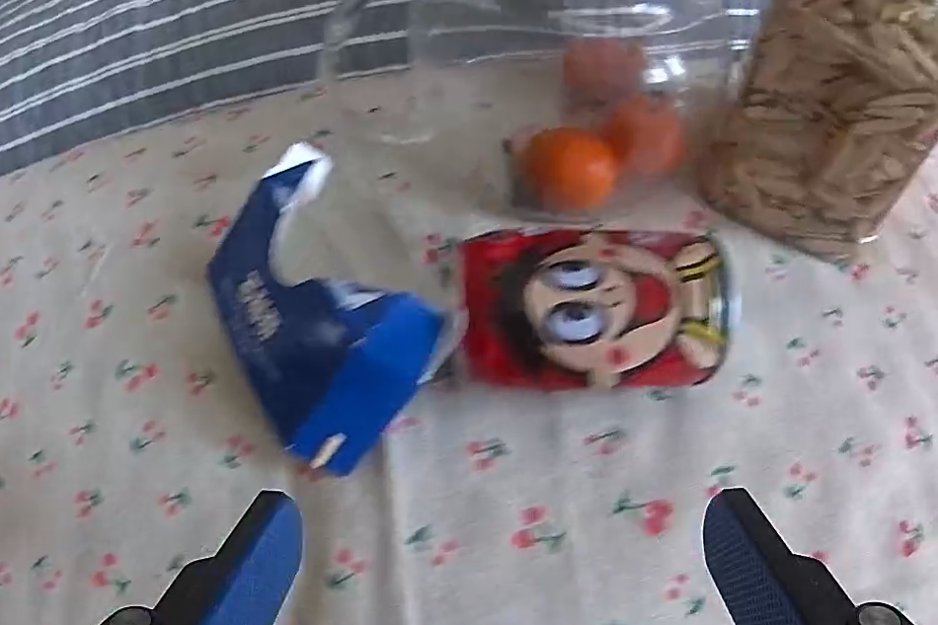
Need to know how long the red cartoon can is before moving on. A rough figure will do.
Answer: 8cm
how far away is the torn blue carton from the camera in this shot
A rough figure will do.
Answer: 17cm
